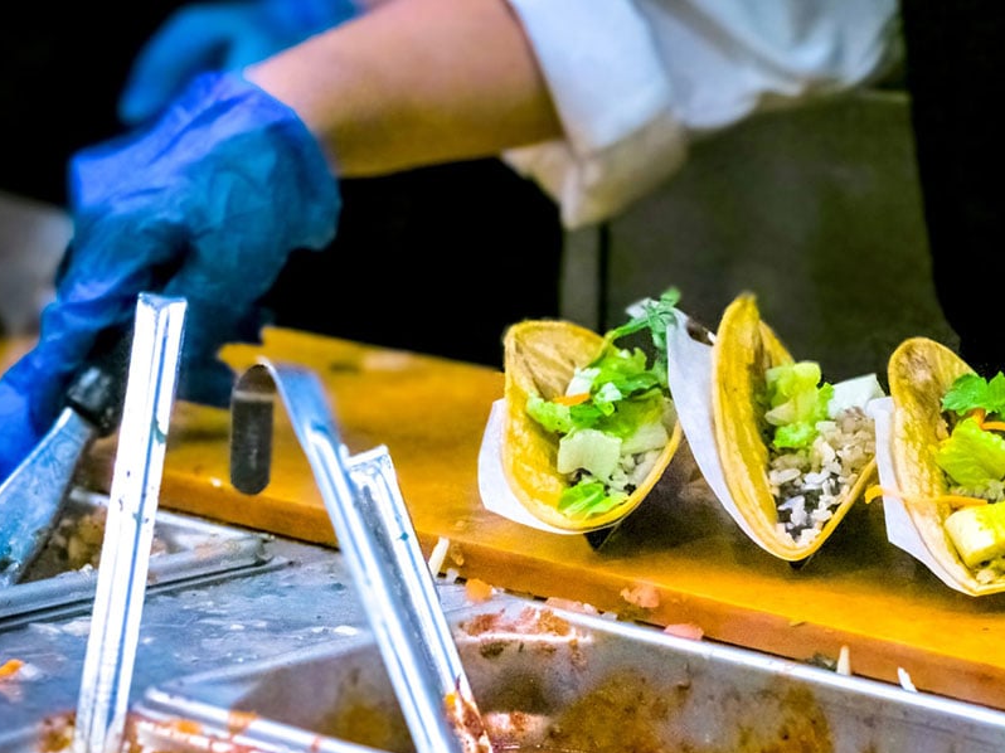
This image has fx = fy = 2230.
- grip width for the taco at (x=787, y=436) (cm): 6.4
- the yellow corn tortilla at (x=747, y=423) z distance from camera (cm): 83.8
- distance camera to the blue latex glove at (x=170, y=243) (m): 0.983
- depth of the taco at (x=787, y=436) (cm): 83.9
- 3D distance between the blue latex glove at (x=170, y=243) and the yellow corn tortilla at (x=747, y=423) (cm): 29.8
